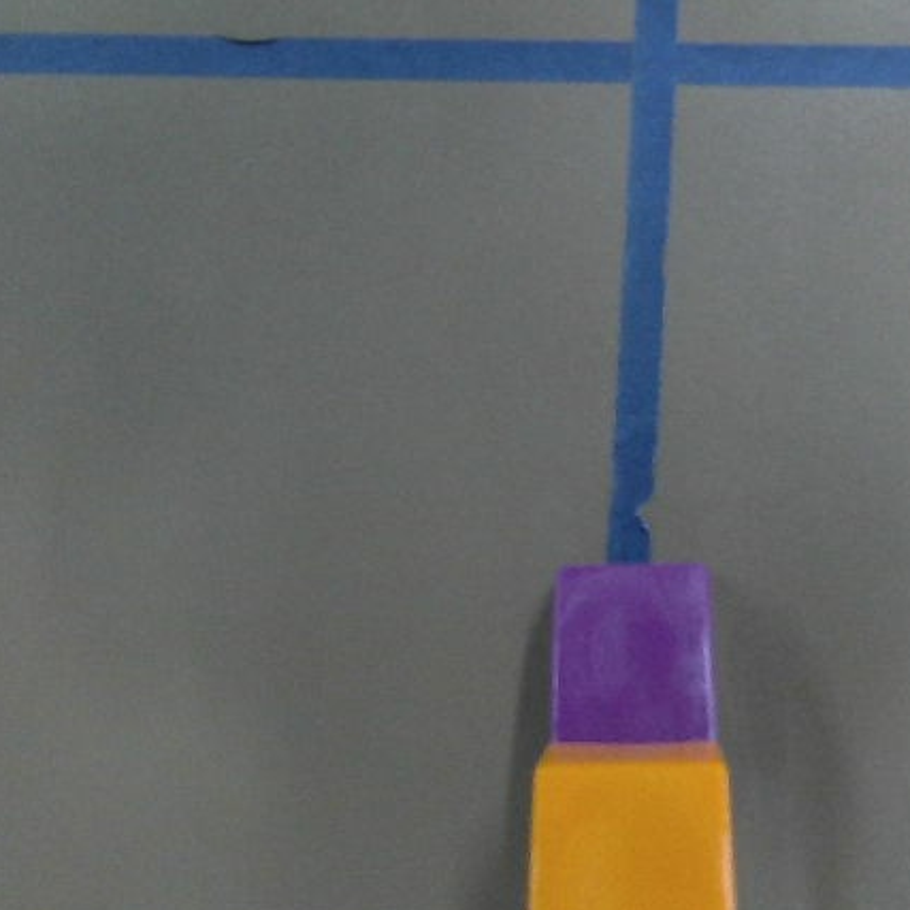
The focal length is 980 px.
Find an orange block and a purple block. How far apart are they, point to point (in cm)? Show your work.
Orange block: pixel (631, 838), depth ≈ 15.6 cm
Purple block: pixel (631, 621), depth ≈ 18.9 cm
Difference in the image plane ≈ 2.9 cm
Depth difference = 18.9 - 15.6 = 3.3 cm
Total distance = √(difference in the image plane² + depth difference²) = √(2.9² + 3.3²) = 4.4 cm
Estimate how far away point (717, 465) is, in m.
0.221
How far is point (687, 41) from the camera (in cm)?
23.0
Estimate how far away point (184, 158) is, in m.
0.233
